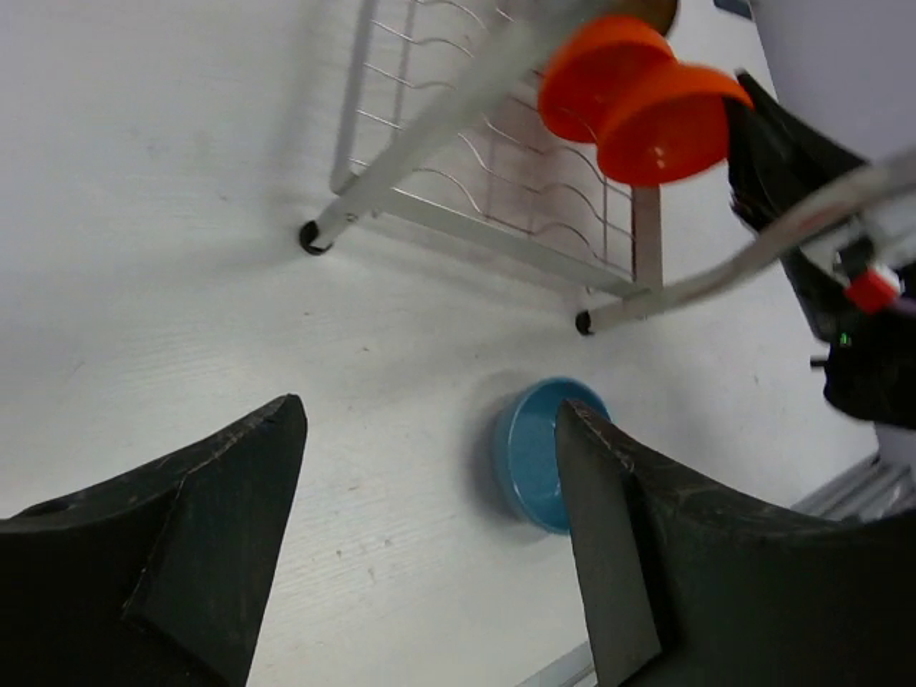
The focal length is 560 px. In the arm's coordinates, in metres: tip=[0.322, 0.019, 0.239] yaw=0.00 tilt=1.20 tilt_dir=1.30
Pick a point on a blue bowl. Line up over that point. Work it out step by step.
Blue bowl: at (536, 408)
Where the gripper would land: (227, 448)
Gap right in the image ≈ 0.230 m
Gap up in the image ≈ 0.039 m
Image right, in the arm's axes = (cos(yaw), sin(yaw)) = (cos(0.00), sin(0.00)) = (1.000, 0.000)
Image up, in the arm's axes = (-sin(yaw), cos(yaw)) = (0.000, 1.000)
Move = gap right * image right + gap up * image up = 0.230 * (1.000, 0.000) + 0.039 * (0.000, 1.000) = (0.230, 0.039) m
Target = tip + move = (0.322, 0.019) + (0.230, 0.039) = (0.552, 0.058) m
Distance to move = sqrt(0.230^2 + 0.039^2) = 0.233 m
Lined up before the move (within 0.02 m)? 0.233 >= 0.02, so no
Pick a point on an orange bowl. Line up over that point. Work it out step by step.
Orange bowl: at (663, 135)
Where the gripper would land: (227, 448)
Gap right in the image ≈ 0.264 m
Gap up in the image ≈ 0.237 m
Image right, in the arm's axes = (cos(yaw), sin(yaw)) = (cos(0.00), sin(0.00)) = (1.000, 0.000)
Image up, in the arm's axes = (-sin(yaw), cos(yaw)) = (0.000, 1.000)
Move = gap right * image right + gap up * image up = 0.264 * (1.000, 0.000) + 0.237 * (0.000, 1.000) = (0.264, 0.237) m
Target = tip + move = (0.322, 0.019) + (0.264, 0.237) = (0.586, 0.256) m
Distance to move = sqrt(0.264^2 + 0.237^2) = 0.355 m
Lined up before the move (within 0.02 m)? 0.355 >= 0.02, so no
